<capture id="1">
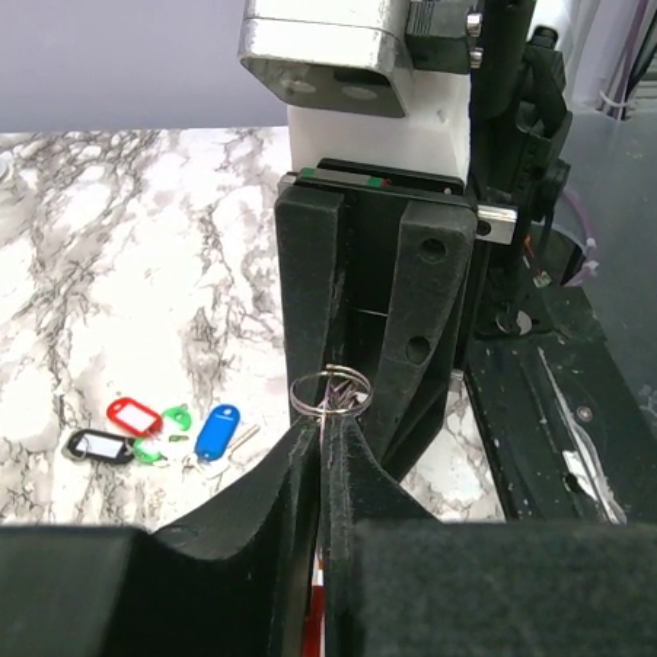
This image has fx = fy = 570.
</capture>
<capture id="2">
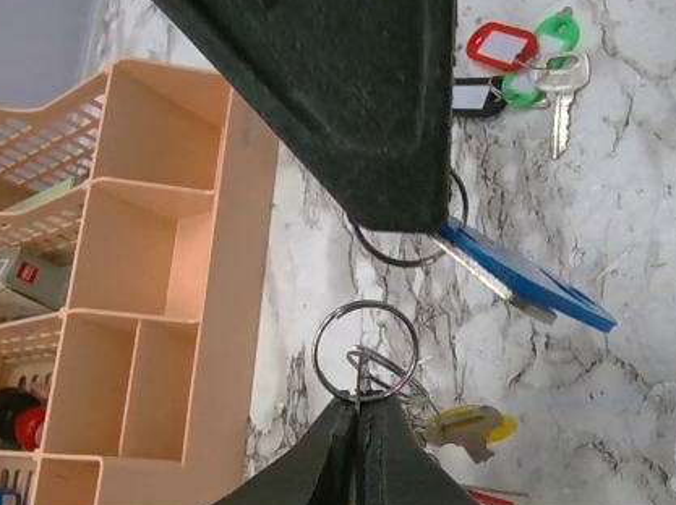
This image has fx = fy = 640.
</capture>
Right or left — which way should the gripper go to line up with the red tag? right
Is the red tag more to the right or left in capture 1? left
